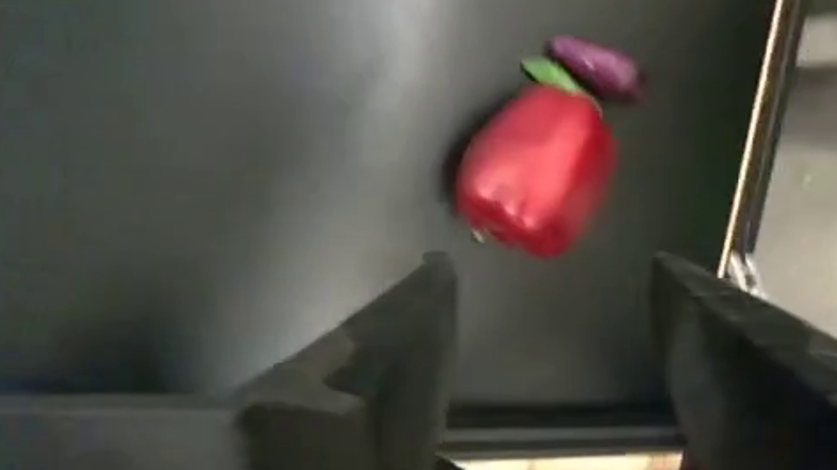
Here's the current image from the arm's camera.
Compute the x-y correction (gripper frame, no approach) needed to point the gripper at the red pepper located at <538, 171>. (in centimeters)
0.5 right, then 3.1 down
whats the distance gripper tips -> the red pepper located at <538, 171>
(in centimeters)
15.3
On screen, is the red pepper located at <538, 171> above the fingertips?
yes
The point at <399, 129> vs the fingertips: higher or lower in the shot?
higher
